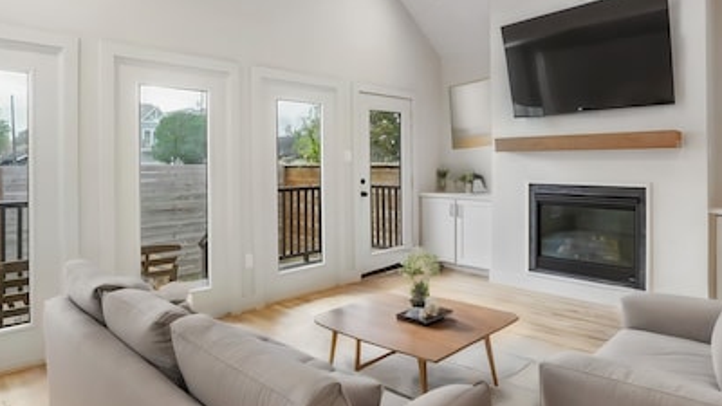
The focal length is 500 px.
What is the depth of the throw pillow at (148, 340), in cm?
155.4
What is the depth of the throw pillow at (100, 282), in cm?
200.2
